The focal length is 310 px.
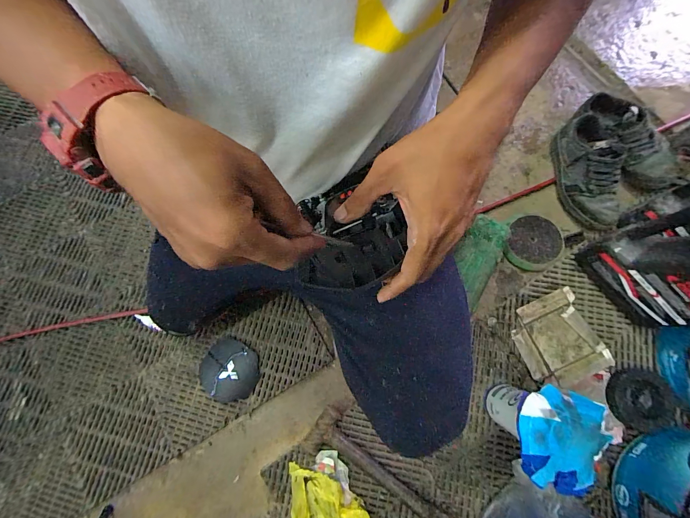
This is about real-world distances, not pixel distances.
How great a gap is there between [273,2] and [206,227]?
15.0 centimetres

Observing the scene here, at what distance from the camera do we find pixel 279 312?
734 mm

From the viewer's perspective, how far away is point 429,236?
0.251 metres

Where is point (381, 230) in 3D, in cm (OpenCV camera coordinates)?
(3.4, -2.7, 29.2)

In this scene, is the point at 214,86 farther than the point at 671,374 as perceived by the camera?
No

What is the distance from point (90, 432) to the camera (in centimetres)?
68.8

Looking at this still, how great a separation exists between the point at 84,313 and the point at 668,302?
1.248 m

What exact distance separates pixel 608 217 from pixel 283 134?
79.9 centimetres

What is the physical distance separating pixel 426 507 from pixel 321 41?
2.523 ft

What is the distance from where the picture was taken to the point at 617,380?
0.658 m

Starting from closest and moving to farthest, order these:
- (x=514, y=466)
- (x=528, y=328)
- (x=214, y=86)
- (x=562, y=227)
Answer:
(x=214, y=86) → (x=514, y=466) → (x=528, y=328) → (x=562, y=227)

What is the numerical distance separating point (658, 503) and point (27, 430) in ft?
4.114

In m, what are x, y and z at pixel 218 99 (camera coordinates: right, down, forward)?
(-0.107, -0.135, 0.262)

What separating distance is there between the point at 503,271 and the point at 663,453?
429 millimetres

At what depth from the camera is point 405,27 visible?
0.200m

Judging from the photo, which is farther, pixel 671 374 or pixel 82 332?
pixel 82 332

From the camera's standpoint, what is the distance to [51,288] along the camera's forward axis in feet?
2.525

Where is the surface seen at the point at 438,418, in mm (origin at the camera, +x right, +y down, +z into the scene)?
(109, 186, 359)

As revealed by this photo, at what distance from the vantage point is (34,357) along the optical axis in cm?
73.9

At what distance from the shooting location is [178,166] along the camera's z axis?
183mm

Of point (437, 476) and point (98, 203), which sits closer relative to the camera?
point (437, 476)

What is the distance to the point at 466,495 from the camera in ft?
2.073

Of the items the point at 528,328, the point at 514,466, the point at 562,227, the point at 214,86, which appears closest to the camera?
the point at 214,86
